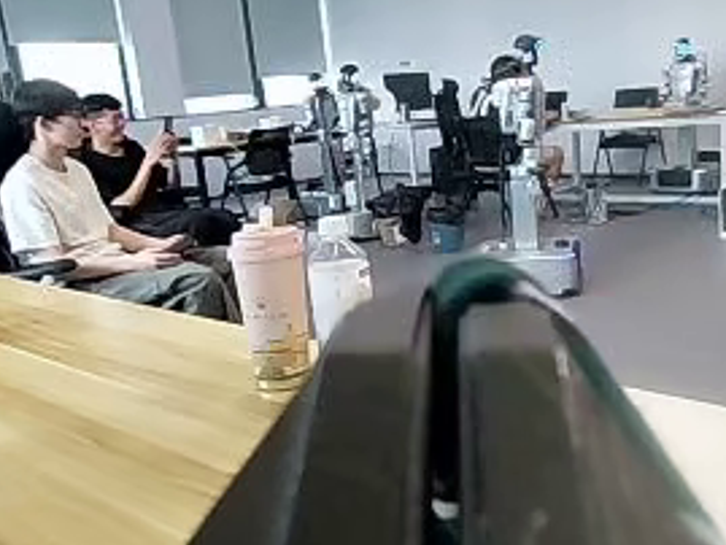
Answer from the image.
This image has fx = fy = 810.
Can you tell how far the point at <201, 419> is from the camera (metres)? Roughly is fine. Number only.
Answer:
0.78
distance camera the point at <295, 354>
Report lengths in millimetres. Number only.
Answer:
829
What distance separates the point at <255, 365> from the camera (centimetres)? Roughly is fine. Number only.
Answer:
83
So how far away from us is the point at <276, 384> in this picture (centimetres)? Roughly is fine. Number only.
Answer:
84
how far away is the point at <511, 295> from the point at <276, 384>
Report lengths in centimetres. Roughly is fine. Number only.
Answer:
77
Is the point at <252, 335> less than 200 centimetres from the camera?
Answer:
yes
